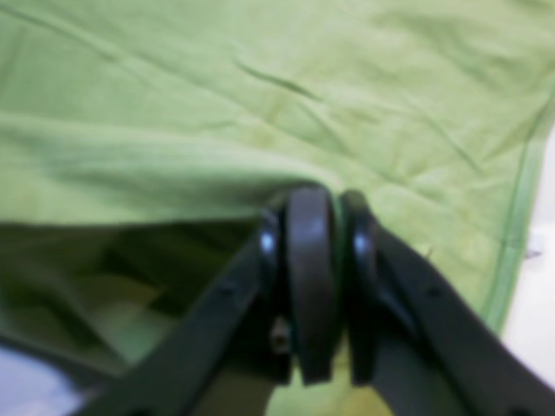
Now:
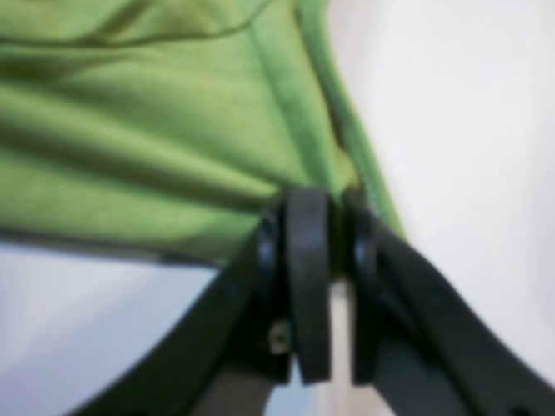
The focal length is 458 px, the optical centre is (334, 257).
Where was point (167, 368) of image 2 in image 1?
on the gripper
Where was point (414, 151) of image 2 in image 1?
out of view
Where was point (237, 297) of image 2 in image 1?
on the gripper
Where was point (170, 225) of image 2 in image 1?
out of view
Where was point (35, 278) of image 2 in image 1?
out of view
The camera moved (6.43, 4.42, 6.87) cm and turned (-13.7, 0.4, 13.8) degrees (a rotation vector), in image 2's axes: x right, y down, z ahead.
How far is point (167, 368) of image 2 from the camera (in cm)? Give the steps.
Same point in image 1: it moves with the camera, so can't triangulate
Depth by eye ≈ 6.6 cm
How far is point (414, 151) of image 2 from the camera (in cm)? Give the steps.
Same point in image 1: out of view, so can't triangulate
Depth by eye ≈ 12.8 cm
